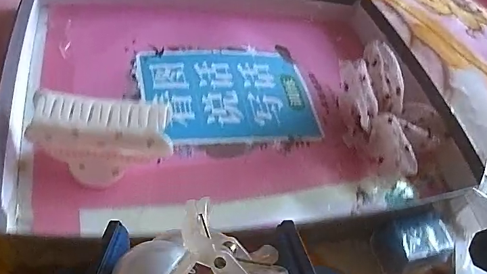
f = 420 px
Does the white comb near (99, 137) surpass 31 mm in width? Write 1 for yes and 0 for no.
Answer:
1
How long is the white comb near (99, 137)? No need to be exact.
Answer:
75 mm
Please tell me the depth of the white comb near (99, 137) as seen from the camera. No need to be exact.
Answer:
200 mm
